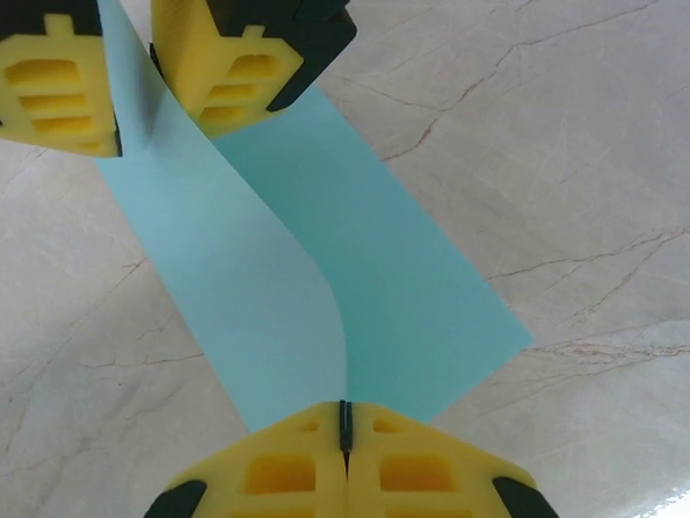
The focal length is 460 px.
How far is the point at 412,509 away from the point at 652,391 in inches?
4.48

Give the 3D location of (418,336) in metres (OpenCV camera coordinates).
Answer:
(0.025, 0.026, 0.153)

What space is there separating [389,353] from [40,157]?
184mm

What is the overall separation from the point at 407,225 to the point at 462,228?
19 millimetres

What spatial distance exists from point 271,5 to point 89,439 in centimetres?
17.3

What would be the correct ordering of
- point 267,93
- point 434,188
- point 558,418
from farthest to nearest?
point 434,188 > point 558,418 > point 267,93

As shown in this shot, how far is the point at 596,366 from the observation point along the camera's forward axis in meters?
0.14

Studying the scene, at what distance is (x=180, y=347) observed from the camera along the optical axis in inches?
6.80

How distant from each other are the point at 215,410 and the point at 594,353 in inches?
5.08

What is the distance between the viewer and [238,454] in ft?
0.23

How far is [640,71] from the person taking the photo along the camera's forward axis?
0.507 feet

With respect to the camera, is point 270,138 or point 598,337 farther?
point 270,138

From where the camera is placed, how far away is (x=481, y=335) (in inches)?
5.86

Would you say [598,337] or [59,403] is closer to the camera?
[598,337]

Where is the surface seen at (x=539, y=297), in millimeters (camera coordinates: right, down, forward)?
(63, 13, 147)

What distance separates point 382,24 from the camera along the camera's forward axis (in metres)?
0.18

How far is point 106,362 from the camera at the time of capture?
0.18 m

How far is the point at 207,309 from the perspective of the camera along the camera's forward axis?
6.68 inches

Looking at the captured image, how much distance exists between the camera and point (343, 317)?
0.16 metres

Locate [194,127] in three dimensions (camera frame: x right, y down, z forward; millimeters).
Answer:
(-37, -32, 110)

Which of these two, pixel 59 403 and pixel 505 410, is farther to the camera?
pixel 59 403

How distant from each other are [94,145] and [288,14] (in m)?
0.06

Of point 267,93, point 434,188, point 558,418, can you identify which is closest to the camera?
point 267,93
